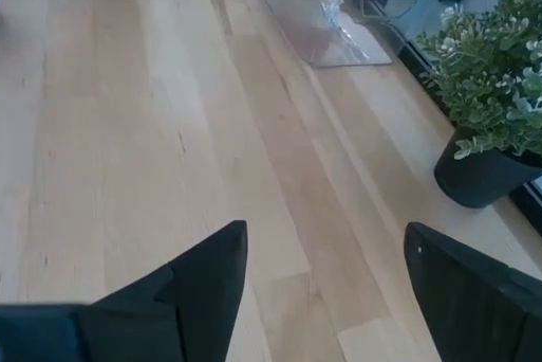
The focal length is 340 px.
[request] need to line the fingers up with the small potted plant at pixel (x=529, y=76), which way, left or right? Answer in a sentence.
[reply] To line up with the small potted plant at pixel (x=529, y=76), the gripper must shift right.
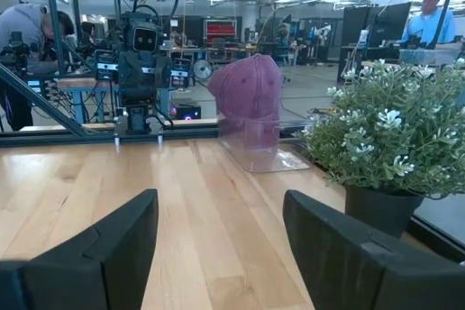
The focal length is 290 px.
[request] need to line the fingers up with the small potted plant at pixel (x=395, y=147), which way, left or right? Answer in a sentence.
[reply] To line up with the small potted plant at pixel (x=395, y=147), the gripper must shift right.
